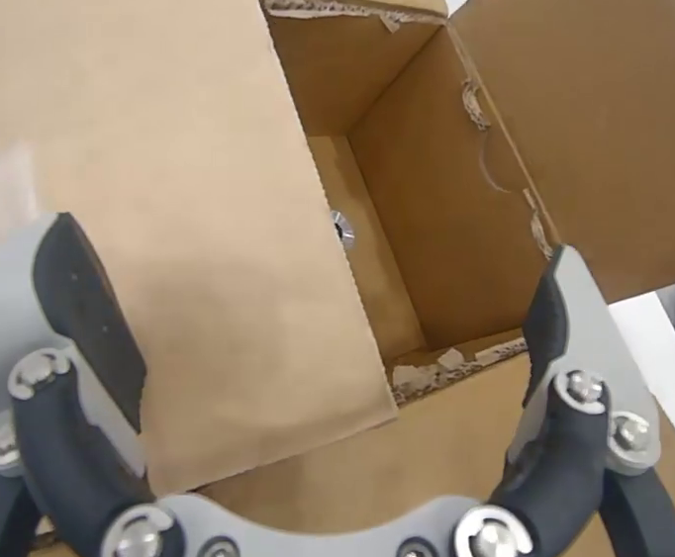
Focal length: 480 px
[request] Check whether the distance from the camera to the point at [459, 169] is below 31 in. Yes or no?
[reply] Yes.
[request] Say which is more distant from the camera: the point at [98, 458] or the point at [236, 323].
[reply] The point at [236, 323].
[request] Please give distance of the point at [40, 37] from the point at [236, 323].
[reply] 5.0 in.
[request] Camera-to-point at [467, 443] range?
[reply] 8.4 in.
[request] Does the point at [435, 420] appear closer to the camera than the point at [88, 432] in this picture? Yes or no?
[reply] No.
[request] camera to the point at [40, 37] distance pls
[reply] 6.1 in.
